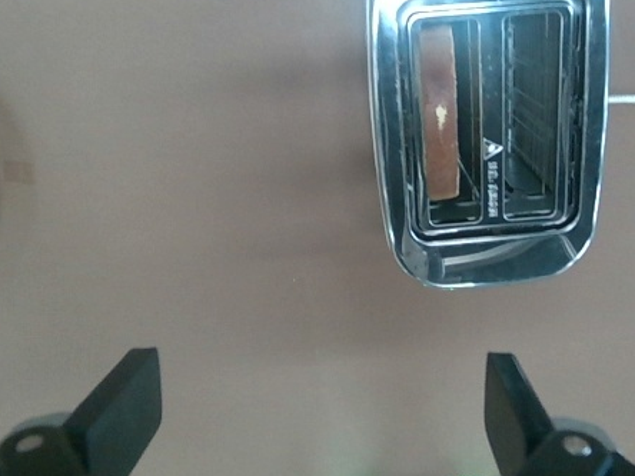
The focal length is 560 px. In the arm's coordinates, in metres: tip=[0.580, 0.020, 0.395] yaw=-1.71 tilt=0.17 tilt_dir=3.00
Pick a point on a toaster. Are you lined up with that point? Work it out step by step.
Toaster: pixel (489, 97)
Spot straight below the gripper: (350, 111)
Offset right in the image ≈ 0.095 m
Offset up in the image ≈ 0.043 m
Image right, in the arm's axes = (cos(yaw), sin(yaw)) = (cos(-1.71), sin(-1.71)) = (-0.139, -0.990)
Image up, in the arm's axes = (-sin(yaw), cos(yaw)) = (0.990, -0.139)
Move = offset right × image right + offset up × image up = 0.095 × (-0.139, -0.990) + 0.043 × (0.990, -0.139) = (0.029, -0.100) m
Goal = tip + move = (0.580, 0.020) + (0.029, -0.100) = (0.609, -0.080) m
Length of the move = √(0.029² + (-0.100)²) = 0.104 m
Lined up (within 0.02 m)? 0.104 ≥ 0.02, so no
